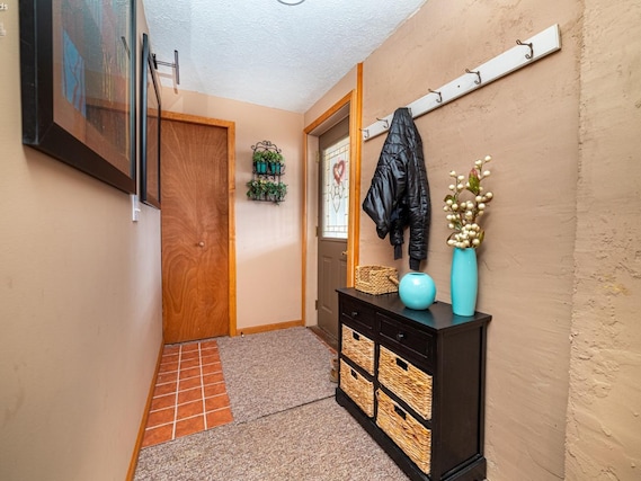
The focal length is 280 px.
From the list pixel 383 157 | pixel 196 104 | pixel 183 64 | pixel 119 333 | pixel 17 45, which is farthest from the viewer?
pixel 196 104

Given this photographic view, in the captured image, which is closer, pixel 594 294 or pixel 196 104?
pixel 594 294

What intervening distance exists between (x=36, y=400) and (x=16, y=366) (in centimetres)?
12

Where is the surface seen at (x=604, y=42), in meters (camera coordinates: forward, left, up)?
(0.88, -0.91, 0.63)

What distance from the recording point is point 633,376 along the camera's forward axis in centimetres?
82

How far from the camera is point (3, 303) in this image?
48cm

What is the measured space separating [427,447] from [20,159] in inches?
63.9

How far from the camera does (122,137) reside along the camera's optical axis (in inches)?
46.2

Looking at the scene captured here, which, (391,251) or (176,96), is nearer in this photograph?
(391,251)

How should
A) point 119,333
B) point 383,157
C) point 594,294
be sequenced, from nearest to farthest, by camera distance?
point 594,294
point 119,333
point 383,157

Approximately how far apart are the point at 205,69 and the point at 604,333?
2975 millimetres

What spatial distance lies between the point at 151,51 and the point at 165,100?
1.96 ft

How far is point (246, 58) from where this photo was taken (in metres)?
2.21

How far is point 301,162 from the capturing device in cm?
324

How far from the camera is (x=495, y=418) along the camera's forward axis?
51.0 inches

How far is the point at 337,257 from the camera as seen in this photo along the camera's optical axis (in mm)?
2859

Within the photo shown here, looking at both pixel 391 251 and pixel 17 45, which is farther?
pixel 391 251

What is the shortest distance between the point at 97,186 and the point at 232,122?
225cm

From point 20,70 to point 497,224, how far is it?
1.57m

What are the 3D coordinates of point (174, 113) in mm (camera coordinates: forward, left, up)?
(2695, 1396, 1217)

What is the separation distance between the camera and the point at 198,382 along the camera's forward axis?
2136mm

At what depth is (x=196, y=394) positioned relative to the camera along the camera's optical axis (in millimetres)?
1975

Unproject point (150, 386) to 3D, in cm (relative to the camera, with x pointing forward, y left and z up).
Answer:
(187, 113, -97)
